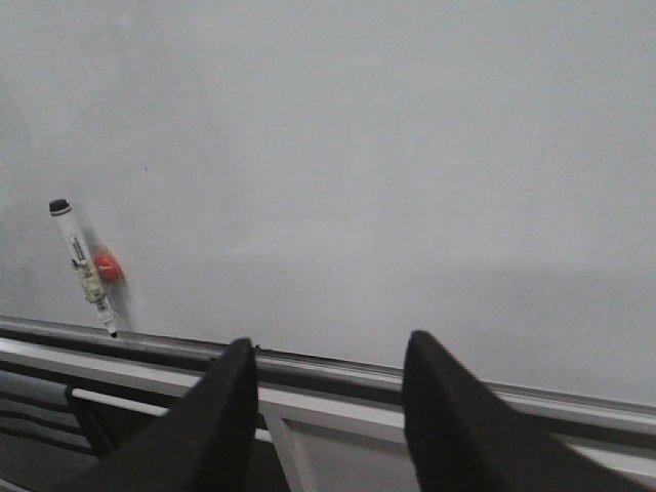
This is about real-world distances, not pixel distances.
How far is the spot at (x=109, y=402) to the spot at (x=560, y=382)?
48.4 cm
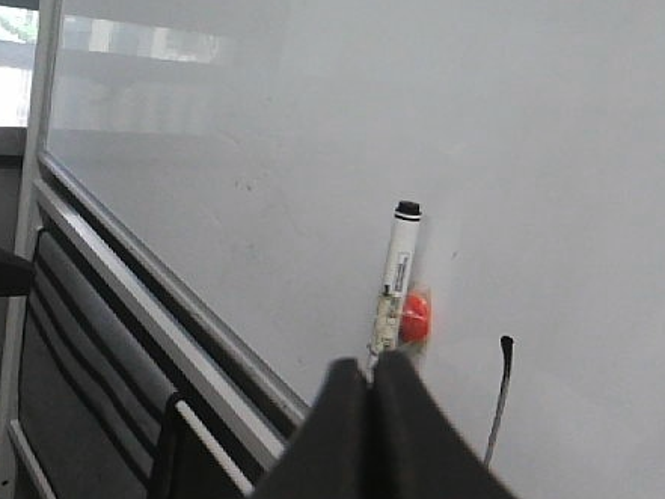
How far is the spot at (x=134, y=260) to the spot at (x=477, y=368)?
45.8 cm
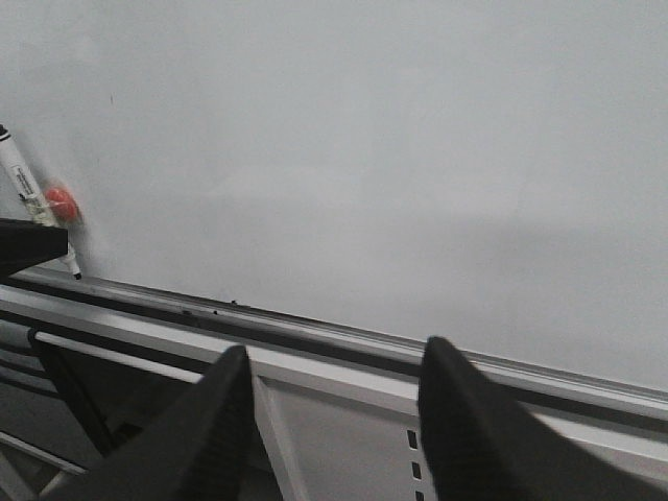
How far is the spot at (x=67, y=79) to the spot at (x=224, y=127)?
11.8 cm
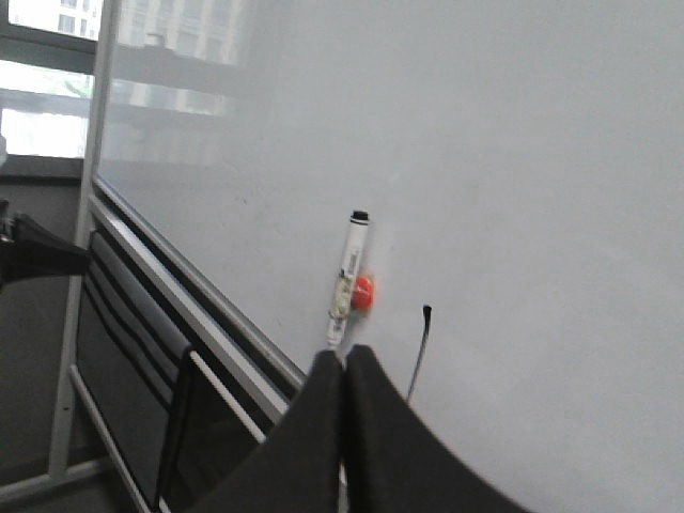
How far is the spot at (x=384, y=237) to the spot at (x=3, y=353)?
93.3 cm
